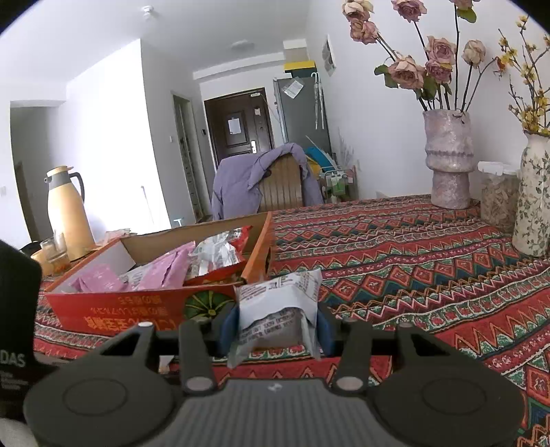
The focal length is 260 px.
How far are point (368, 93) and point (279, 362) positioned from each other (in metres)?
1.52

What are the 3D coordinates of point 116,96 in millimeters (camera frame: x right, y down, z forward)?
(-1899, -1801, 2190)

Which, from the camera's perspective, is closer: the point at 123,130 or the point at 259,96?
the point at 123,130

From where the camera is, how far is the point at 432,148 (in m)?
0.49

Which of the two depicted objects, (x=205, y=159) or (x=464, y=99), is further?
(x=205, y=159)

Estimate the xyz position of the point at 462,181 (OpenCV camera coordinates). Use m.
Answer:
(0.440, -0.159, 0.472)

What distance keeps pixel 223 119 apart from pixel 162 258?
476.4 cm

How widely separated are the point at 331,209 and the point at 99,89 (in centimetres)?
332.3

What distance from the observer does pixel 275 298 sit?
126 millimetres

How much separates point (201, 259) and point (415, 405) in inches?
11.51

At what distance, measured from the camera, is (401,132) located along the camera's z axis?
96.5 cm

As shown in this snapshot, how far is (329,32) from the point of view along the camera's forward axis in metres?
1.52

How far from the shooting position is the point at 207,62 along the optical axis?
336.0 centimetres

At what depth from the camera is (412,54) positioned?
63.2cm

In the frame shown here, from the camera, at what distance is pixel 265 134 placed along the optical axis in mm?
4417

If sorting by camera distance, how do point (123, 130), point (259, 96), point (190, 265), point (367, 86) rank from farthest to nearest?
point (259, 96) > point (123, 130) > point (367, 86) > point (190, 265)

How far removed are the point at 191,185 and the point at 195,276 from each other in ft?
12.19

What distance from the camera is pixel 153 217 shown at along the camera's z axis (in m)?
2.77

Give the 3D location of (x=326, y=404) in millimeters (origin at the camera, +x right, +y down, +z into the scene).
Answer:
(11, 35, 48)

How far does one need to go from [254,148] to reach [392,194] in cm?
378.9

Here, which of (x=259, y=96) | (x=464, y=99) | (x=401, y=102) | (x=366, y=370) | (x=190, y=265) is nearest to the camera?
(x=366, y=370)

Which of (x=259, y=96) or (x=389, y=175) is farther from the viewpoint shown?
(x=259, y=96)

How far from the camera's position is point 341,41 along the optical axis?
1.33 m
